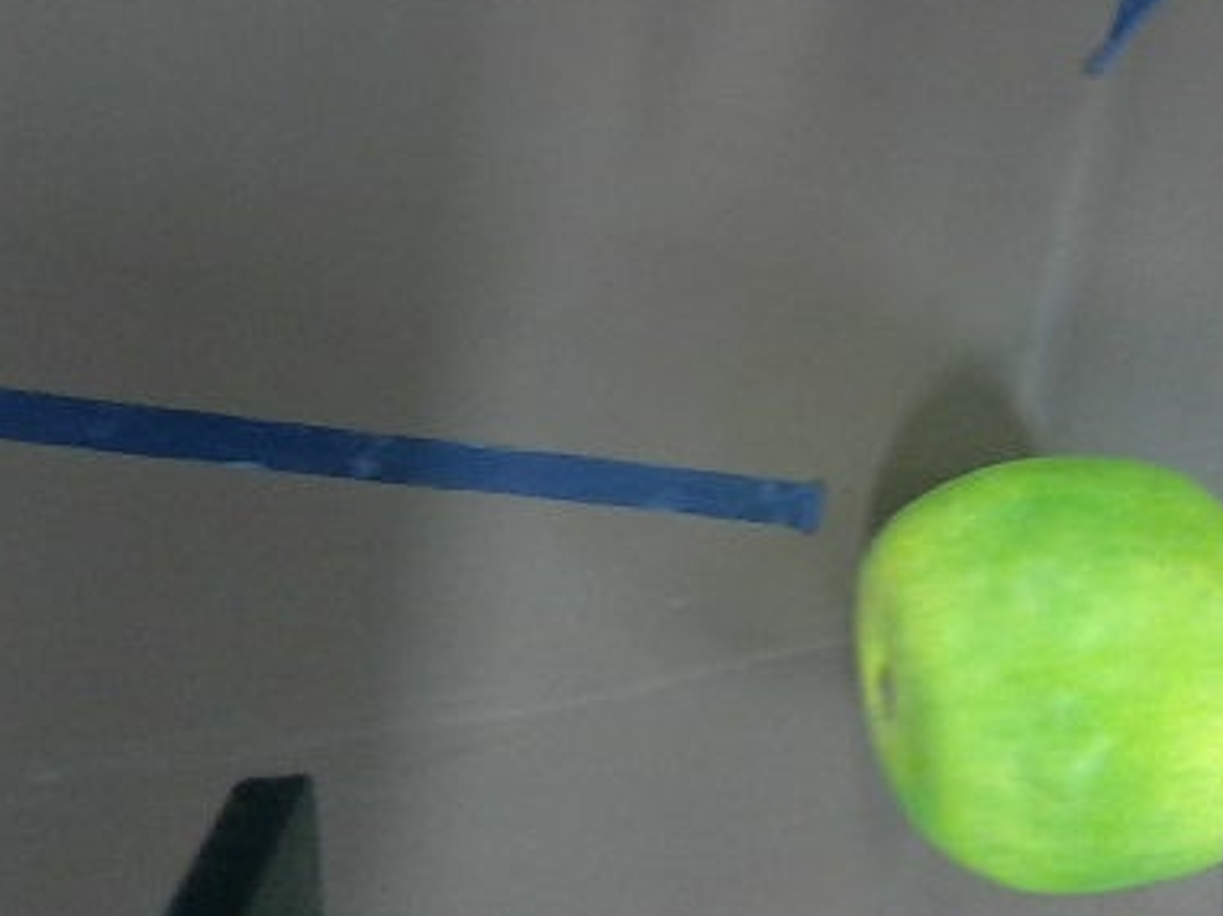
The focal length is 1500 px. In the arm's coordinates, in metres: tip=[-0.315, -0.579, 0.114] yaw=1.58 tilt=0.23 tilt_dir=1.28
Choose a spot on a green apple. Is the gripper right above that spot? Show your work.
Green apple: at (1072, 640)
Going straight down, the gripper lands at: (569, 453)
Error right in the picture ~ 0.072 m
Error up in the picture ~ -0.019 m
Picture right, in the arm's axes = (cos(yaw), sin(yaw)) = (cos(1.58), sin(1.58)) = (-0.009, 1.000)
Picture up, in the arm's axes = (-sin(yaw), cos(yaw)) = (-1.000, -0.009)
Move = error right * picture right + error up * picture up = 0.072 * (-0.009, 1.000) + (-0.019) * (-1.000, -0.009) = (0.018, 0.072) m
Goal = tip + move = (-0.315, -0.579) + (0.018, 0.072) = (-0.297, -0.507) m
Distance to move = sqrt(0.018**2 + 0.072**2) = 0.074 m
Lined up (within 0.02 m)? 0.074 >= 0.02, so no
